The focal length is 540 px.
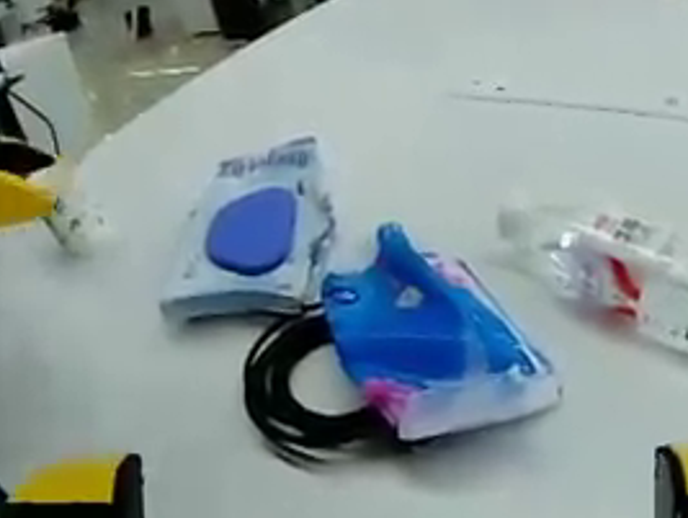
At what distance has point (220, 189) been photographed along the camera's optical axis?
19.24 inches

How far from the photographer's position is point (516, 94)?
21.93 inches

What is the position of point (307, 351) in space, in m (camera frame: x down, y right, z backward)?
(0.057, -0.022, -0.331)

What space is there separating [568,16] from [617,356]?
2.240 feet

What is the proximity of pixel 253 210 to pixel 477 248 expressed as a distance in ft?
0.614

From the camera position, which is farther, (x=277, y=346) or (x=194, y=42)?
(x=194, y=42)

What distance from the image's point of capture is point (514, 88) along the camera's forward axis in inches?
22.31

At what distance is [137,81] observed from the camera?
3.596 meters

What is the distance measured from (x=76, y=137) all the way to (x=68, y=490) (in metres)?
2.212

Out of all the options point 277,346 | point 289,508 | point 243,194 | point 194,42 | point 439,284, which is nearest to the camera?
point 289,508

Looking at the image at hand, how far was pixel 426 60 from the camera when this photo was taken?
689mm

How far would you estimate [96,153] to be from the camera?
26.36 inches

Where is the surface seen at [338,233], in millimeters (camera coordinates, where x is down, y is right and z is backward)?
(-20, -4, -422)

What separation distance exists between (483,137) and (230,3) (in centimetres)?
355.5

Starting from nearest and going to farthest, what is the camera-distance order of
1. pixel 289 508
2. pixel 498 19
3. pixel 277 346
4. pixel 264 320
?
1. pixel 289 508
2. pixel 277 346
3. pixel 264 320
4. pixel 498 19

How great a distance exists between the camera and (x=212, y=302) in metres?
0.367

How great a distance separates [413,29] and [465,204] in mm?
510

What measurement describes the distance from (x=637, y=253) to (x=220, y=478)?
0.844ft

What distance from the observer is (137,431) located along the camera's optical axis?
0.308 meters

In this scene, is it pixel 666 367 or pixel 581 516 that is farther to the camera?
pixel 666 367

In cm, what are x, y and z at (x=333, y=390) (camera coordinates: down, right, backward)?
(7.4, -0.7, -30.4)

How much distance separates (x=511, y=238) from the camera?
34.7 cm
